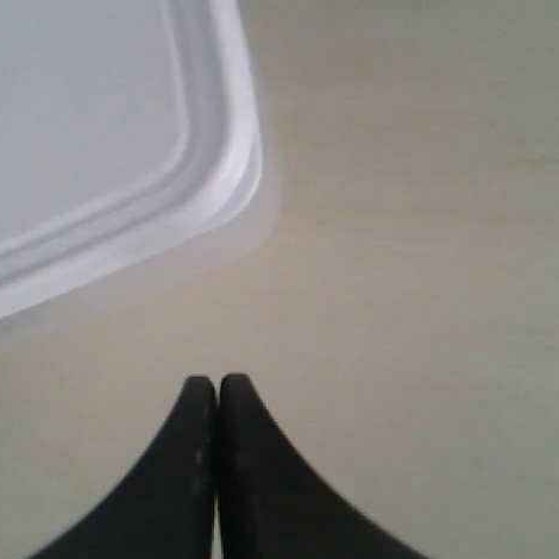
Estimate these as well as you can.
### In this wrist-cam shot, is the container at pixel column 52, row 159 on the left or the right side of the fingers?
Left.

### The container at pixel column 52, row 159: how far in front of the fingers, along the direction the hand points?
0.132 meters.

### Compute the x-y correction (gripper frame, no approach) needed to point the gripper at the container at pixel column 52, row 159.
0.064 meters left and 0.028 meters up.

